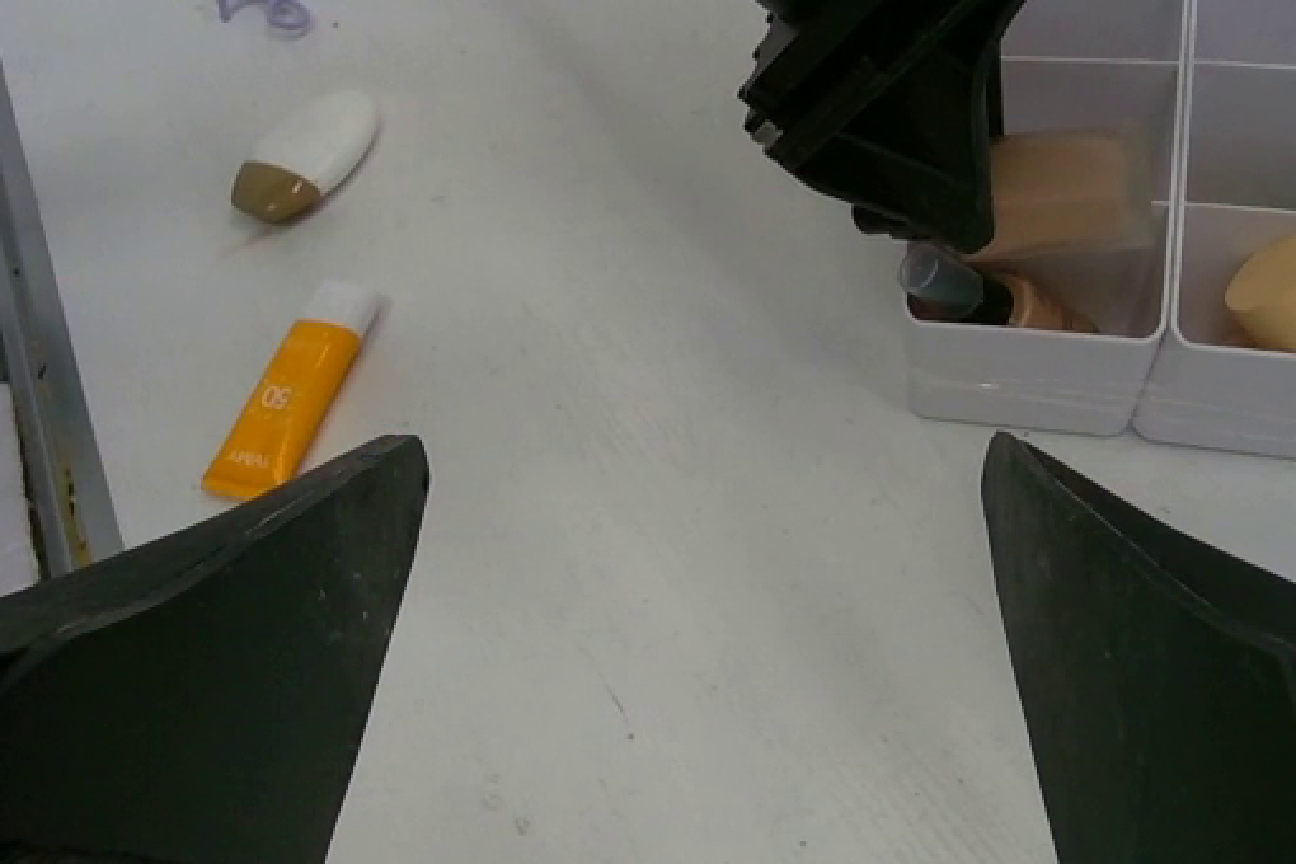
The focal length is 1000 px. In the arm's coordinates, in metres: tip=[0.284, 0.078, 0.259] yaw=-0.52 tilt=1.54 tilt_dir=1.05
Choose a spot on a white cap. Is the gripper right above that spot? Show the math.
White cap: pixel (346, 306)
Spot straight below the gripper: (803, 823)
Error right in the image ≈ -0.215 m
Error up in the image ≈ 0.234 m
Image right, in the arm's axes = (cos(yaw), sin(yaw)) = (cos(-0.52), sin(-0.52)) = (0.868, -0.497)
Image up, in the arm's axes = (-sin(yaw), cos(yaw)) = (0.497, 0.868)
Move = error right × image right + error up × image up = -0.215 × (0.868, -0.497) + 0.234 × (0.497, 0.868) = (-0.070, 0.310) m
New position = tip + move = (0.284, 0.078) + (-0.070, 0.310) = (0.214, 0.388) m
Distance to move = √((-0.070)² + 0.310²) = 0.318 m
Lined up (within 0.02 m)? 0.318 ≥ 0.02, so no
